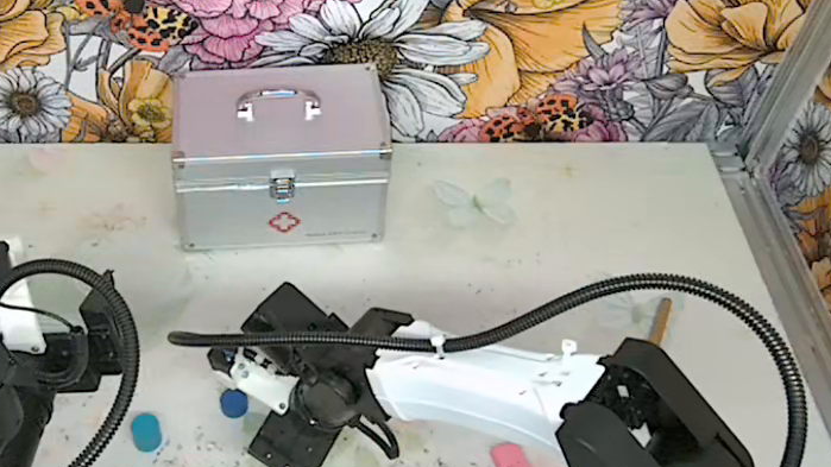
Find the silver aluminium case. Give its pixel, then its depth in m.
(275, 161), 1.035 m
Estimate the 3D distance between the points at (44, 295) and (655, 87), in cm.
84.0
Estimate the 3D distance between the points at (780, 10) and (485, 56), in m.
0.360
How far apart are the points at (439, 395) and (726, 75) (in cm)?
79.1
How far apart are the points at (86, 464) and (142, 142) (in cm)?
76.1
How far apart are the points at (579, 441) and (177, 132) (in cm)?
63.1
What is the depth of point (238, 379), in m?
0.868
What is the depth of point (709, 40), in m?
1.153
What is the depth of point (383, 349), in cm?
68.8
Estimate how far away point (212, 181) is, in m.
1.032
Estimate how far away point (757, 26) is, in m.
1.132
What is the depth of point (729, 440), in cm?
56.1
